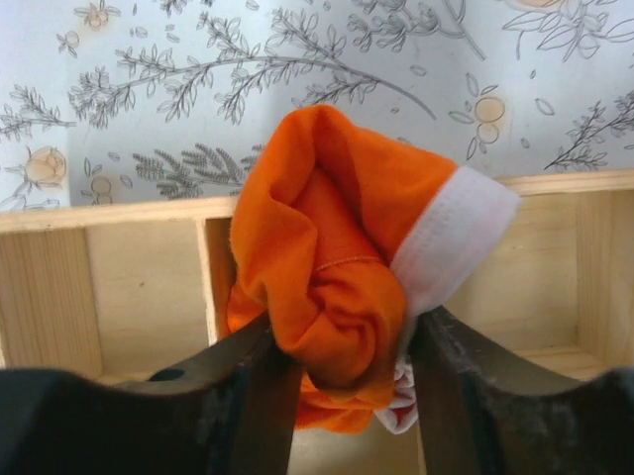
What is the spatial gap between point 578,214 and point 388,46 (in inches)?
4.36

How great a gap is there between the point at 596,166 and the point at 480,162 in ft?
0.17

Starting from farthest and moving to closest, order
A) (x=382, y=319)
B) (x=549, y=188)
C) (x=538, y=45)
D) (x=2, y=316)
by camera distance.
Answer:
1. (x=538, y=45)
2. (x=2, y=316)
3. (x=549, y=188)
4. (x=382, y=319)

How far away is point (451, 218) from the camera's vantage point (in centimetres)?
10.3

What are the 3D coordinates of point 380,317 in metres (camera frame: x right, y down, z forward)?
(0.015, 0.019, 0.101)

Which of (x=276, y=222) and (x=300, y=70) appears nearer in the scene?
(x=276, y=222)

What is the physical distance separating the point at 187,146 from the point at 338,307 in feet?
0.42

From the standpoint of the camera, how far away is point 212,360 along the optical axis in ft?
0.28

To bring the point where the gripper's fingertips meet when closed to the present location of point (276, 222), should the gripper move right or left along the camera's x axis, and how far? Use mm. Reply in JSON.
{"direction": "left", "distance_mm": 23}

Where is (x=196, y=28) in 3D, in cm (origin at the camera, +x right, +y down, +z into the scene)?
(-5.2, -9.1, 19.2)

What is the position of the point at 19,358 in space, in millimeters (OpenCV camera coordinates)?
(-106, 44, 162)

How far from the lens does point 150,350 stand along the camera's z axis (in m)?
0.21

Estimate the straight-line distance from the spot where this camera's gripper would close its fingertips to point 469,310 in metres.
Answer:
0.07

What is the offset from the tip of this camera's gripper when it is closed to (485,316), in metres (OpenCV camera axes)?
(0.063, 0.016, 0.040)

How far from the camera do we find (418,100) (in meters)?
0.18

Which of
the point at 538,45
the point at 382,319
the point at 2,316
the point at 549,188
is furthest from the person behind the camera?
the point at 538,45

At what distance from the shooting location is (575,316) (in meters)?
0.18

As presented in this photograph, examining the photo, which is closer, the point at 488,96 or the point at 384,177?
the point at 384,177

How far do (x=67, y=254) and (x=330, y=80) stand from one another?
0.439ft

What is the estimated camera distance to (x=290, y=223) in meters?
0.10

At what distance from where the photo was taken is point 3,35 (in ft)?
0.66

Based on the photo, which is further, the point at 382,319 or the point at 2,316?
the point at 2,316

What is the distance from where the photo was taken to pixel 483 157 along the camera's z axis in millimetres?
184

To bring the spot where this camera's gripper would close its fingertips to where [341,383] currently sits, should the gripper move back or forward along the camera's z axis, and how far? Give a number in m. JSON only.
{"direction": "back", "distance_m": 0.043}

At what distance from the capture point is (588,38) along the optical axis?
174mm

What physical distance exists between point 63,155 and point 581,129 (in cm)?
23.1

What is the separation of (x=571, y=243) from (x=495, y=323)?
4.9cm
